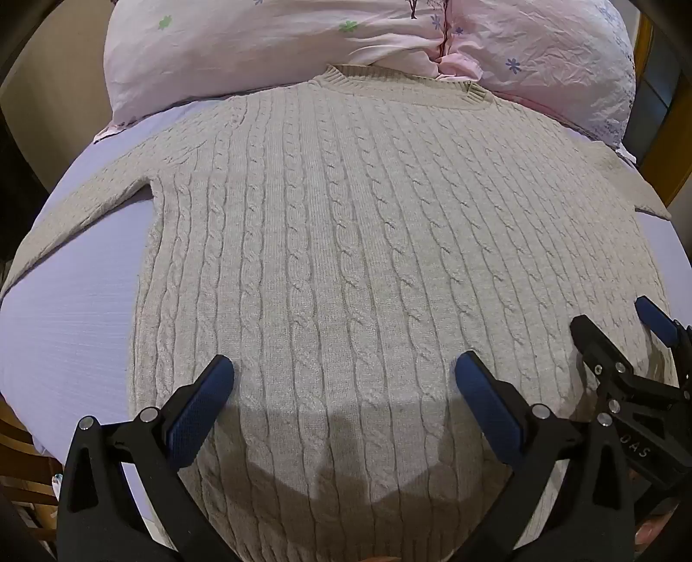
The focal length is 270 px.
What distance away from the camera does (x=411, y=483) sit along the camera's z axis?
85 millimetres

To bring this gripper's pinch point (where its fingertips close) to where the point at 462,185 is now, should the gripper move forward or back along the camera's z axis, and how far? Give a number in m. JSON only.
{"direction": "forward", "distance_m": 0.036}

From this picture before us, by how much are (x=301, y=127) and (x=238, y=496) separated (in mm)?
258

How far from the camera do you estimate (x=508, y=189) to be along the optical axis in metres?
0.168

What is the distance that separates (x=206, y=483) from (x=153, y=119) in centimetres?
43.3

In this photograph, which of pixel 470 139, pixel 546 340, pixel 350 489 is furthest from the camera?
pixel 470 139

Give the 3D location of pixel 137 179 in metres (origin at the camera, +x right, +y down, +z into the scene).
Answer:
(-0.185, -0.094, 0.174)

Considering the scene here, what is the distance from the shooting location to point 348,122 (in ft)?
0.678

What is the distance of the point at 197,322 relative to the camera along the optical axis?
119mm

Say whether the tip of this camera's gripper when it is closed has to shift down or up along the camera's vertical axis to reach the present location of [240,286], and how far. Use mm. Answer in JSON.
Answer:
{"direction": "up", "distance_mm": 33}

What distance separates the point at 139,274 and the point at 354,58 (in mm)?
335

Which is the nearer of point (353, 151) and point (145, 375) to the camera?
point (145, 375)

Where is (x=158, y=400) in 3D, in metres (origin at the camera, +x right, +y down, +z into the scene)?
(-0.089, 0.057, 0.098)

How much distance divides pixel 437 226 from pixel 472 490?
142 mm

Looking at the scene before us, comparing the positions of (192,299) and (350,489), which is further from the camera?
(192,299)

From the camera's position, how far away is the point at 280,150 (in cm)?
18.5

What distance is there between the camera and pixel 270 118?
21.5cm

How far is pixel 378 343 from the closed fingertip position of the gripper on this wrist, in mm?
23

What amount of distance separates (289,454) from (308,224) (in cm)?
11.8

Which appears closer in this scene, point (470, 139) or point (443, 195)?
point (443, 195)

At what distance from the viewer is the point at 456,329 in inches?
4.63

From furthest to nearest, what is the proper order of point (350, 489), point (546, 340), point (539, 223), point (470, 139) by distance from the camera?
point (470, 139), point (539, 223), point (546, 340), point (350, 489)

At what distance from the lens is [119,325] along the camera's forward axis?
117 mm

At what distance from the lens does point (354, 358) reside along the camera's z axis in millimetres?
113

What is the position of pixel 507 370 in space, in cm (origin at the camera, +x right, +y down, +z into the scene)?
(7.9, 4.2, 10.6)

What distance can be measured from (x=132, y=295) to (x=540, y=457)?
20.3cm

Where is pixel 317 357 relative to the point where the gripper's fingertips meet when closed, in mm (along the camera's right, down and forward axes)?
(-11, -3, -18)
